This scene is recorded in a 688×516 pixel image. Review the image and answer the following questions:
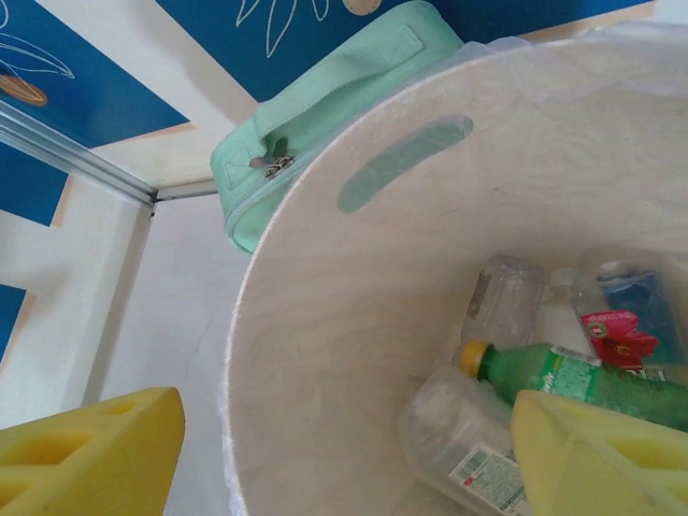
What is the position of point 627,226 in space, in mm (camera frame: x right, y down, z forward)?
(185, -21, 272)

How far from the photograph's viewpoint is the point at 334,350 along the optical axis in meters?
0.275

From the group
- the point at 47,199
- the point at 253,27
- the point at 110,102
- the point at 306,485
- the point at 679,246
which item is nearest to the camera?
the point at 306,485

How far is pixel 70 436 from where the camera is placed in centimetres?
7.1

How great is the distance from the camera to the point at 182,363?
630 mm

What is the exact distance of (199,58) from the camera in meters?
0.475

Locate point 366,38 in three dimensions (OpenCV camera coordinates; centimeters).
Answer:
(1.9, -17.5, 33.4)

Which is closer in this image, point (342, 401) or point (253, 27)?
point (342, 401)

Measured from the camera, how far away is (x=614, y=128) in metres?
0.203

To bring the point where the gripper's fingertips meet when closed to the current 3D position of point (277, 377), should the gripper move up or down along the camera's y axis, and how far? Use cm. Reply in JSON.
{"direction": "down", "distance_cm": 3.1}

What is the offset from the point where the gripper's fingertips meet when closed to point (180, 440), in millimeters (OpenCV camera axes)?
(-38, 8, 1)

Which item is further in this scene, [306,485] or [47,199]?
[47,199]

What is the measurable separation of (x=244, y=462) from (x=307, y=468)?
0.142ft

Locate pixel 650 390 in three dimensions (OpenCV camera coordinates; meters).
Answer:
(0.179, 0.077, 0.242)

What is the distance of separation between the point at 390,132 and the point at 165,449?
7.31 inches

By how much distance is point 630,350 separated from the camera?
286mm

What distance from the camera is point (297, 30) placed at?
420 millimetres

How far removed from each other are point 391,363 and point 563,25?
333mm

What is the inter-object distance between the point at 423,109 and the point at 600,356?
22.2 centimetres

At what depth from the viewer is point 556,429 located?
0.076 meters

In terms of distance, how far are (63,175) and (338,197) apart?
680mm

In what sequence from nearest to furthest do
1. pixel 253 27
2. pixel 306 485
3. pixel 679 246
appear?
pixel 306 485 < pixel 679 246 < pixel 253 27

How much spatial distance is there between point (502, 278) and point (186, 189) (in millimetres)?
605

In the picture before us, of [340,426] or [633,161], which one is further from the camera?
[340,426]

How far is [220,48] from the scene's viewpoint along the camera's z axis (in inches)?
18.00

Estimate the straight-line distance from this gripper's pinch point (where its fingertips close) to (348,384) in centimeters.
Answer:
19.7

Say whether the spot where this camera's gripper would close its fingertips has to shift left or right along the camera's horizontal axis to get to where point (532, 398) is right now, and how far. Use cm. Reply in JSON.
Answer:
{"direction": "right", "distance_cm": 3.8}
